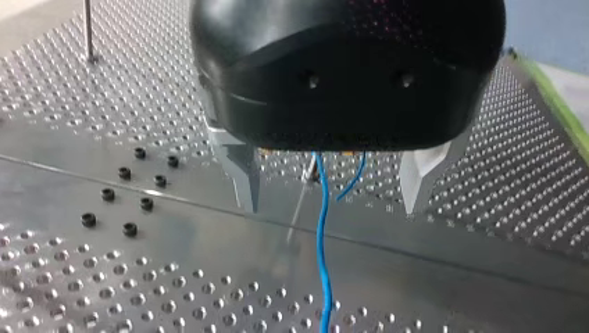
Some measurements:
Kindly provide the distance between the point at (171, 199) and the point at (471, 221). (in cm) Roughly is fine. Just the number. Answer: 29
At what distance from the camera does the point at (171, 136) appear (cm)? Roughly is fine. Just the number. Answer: 42
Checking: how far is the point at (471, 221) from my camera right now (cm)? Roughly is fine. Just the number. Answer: 42
